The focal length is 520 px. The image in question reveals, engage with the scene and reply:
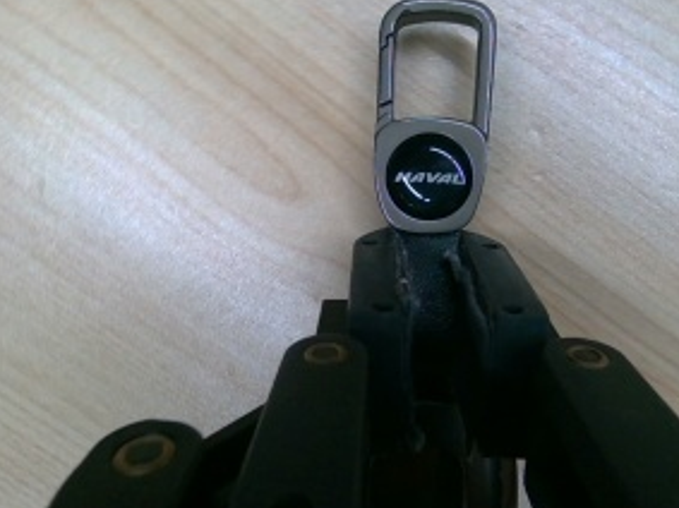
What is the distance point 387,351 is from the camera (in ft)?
0.242

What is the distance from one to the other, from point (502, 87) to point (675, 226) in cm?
4.6

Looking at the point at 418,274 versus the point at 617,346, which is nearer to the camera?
the point at 418,274

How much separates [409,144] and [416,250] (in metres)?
0.018

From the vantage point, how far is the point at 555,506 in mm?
65

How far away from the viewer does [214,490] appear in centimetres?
6.4

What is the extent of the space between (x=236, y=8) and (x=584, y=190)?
0.081 metres

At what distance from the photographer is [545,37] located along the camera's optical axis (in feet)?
0.334

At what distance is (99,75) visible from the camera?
0.113m

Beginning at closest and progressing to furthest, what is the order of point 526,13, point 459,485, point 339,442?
point 339,442
point 459,485
point 526,13

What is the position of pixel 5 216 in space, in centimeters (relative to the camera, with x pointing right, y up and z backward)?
(-7.2, 0.8, -12.0)

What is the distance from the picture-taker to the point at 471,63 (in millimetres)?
104

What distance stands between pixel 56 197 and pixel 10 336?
0.034m

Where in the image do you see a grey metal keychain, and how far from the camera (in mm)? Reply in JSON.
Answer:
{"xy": [430, 149], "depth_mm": 82}

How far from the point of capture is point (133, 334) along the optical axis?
0.394ft

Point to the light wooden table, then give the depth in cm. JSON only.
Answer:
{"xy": [92, 185], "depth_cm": 11.7}

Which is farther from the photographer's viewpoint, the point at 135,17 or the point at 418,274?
the point at 135,17

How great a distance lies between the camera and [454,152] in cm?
8.2

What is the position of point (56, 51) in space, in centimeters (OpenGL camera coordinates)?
(-5.9, 4.2, -11.4)
